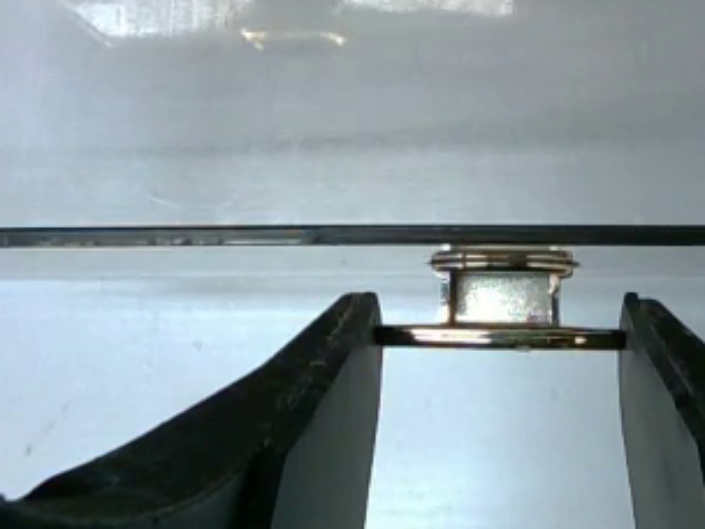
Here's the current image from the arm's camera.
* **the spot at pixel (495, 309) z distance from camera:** 14.1cm.
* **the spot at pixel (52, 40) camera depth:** 31.5cm.
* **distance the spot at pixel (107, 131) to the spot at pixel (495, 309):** 20.3cm.
